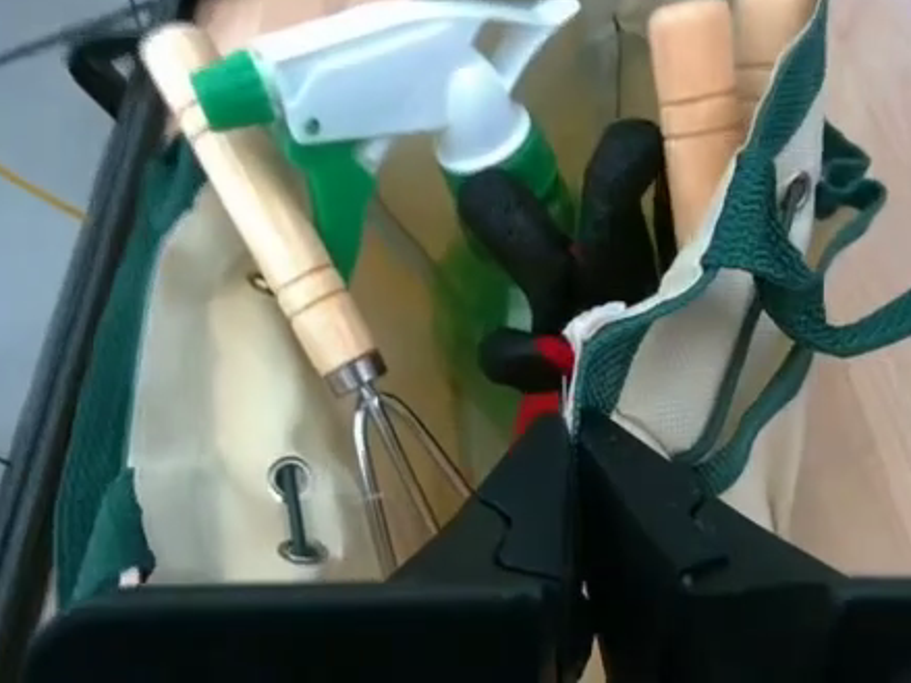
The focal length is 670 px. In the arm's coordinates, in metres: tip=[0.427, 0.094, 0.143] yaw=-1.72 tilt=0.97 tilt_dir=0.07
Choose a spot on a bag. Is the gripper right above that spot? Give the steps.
Bag: at (737, 281)
Spot straight below the gripper: (662, 597)
Gap right in the picture ≈ 0.033 m
Gap up in the picture ≈ 0.021 m
Picture right, in the arm's axes = (cos(yaw), sin(yaw)) = (cos(-1.72), sin(-1.72)) = (-0.149, -0.989)
Picture up, in the arm's axes = (-sin(yaw), cos(yaw)) = (0.989, -0.149)
Move = gap right × picture right + gap up × picture up = 0.033 × (-0.149, -0.989) + 0.021 × (0.989, -0.149) = (0.016, -0.036) m
New position = tip + move = (0.427, 0.094) + (0.016, -0.036) = (0.443, 0.058) m
Distance to move = √(0.016² + (-0.036)²) = 0.039 m
Lined up (within 0.02 m)? 0.039 ≥ 0.02, so no
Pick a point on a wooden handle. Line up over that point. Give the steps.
Wooden handle: at (235, 154)
Spot straight below the gripper: (662, 597)
Gap right in the picture ≈ -0.056 m
Gap up in the picture ≈ 0.056 m
Picture right, in the arm's axes = (cos(yaw), sin(yaw)) = (cos(-1.72), sin(-1.72)) = (-0.149, -0.989)
Picture up, in the arm's axes = (-sin(yaw), cos(yaw)) = (0.989, -0.149)
Move = gap right × picture right + gap up × picture up = -0.056 × (-0.149, -0.989) + 0.056 × (0.989, -0.149) = (0.064, 0.047) m
New position = tip + move = (0.427, 0.094) + (0.064, 0.047) = (0.491, 0.141) m
Distance to move = √(0.064² + 0.047²) = 0.079 m
Already lined up (within 0.02 m)? 0.079 ≥ 0.02, so no
